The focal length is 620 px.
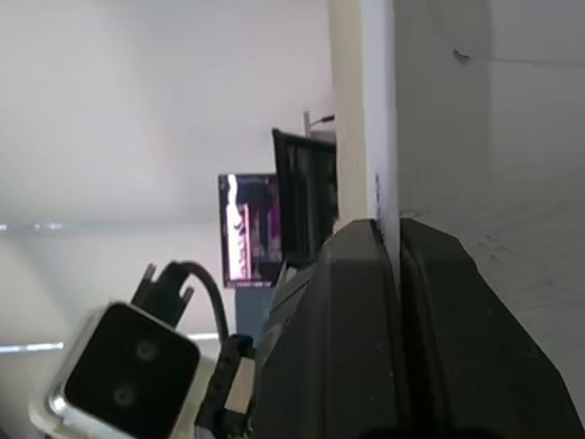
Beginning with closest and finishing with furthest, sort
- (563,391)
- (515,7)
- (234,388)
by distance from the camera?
(563,391) < (515,7) < (234,388)

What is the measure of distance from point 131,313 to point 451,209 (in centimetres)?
14.3

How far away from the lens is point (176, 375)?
22.9 cm

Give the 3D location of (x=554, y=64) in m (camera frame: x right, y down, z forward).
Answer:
(0.060, -0.036, 0.136)

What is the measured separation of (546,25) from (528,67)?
0.040 feet

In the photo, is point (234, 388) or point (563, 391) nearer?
point (563, 391)

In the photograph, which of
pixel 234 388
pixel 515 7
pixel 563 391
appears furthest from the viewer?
pixel 234 388

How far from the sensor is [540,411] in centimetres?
6.3

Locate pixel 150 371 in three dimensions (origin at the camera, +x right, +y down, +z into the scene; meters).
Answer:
(-0.051, 0.054, 0.227)

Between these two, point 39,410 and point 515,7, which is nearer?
point 515,7

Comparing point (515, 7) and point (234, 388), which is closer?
point (515, 7)

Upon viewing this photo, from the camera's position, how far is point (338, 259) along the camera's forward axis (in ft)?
0.266

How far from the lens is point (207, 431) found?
0.714 feet

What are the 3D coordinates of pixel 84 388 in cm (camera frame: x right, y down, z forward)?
(-7.0, 5.7, 21.5)

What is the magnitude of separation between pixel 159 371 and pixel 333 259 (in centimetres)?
16.4

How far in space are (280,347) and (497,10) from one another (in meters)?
0.102

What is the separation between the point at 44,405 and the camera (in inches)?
8.62

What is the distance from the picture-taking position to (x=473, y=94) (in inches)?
5.21

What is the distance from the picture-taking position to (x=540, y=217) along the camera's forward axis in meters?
0.133

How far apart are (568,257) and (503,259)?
0.052 ft

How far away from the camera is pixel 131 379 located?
0.733 feet

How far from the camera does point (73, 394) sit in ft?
0.696
